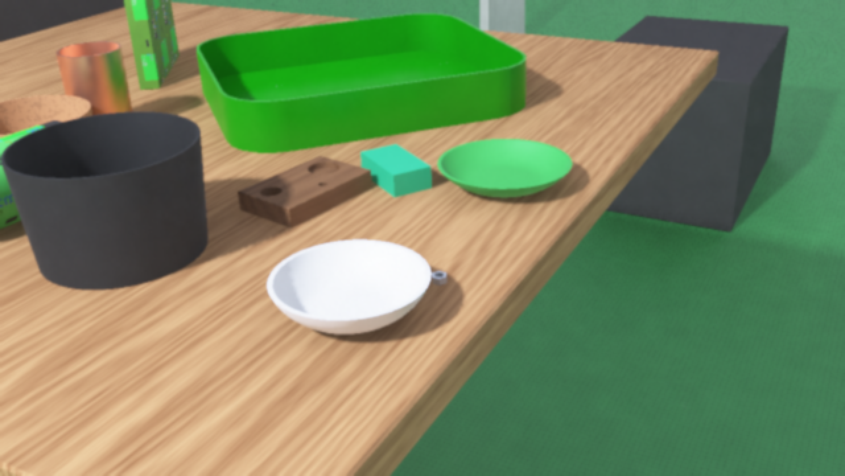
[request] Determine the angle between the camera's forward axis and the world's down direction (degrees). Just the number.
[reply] 63
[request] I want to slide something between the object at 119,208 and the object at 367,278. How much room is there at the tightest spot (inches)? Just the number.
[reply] 3.4
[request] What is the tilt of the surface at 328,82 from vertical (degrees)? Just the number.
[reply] 90
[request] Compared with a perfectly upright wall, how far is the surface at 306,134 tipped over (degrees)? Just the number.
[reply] 0
